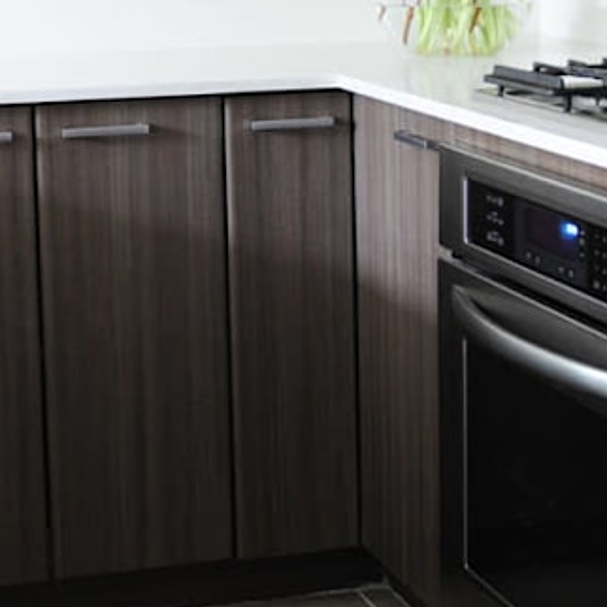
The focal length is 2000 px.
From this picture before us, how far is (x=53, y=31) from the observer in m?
3.82

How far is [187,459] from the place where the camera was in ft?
11.3

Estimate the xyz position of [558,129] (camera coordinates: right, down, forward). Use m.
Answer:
(0.33, -0.22, 2.56)

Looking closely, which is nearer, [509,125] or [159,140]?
[509,125]

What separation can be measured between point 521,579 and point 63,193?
1016mm

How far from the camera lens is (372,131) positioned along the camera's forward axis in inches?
130

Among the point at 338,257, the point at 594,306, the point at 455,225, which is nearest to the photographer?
the point at 594,306

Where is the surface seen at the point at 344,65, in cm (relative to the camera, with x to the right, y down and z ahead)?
(7, -42, 348)

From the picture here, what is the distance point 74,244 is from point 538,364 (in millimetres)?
999

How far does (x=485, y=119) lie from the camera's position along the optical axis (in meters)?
2.74

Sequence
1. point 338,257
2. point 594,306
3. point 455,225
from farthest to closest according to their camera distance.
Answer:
point 338,257, point 455,225, point 594,306

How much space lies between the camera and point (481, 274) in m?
2.84

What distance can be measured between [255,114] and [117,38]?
2.00ft

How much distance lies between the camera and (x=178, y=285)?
133 inches

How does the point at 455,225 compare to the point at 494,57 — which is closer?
the point at 455,225

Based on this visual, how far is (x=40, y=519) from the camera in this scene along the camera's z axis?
133 inches

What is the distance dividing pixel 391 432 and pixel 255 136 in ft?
1.79

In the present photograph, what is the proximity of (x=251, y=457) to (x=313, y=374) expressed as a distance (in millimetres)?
178

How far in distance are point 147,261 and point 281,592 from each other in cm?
66

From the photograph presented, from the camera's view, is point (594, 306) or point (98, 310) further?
point (98, 310)

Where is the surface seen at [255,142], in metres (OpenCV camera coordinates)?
(-0.08, -0.27, 3.36)

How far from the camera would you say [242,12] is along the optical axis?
394 centimetres

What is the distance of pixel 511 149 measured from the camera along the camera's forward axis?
8.97 ft
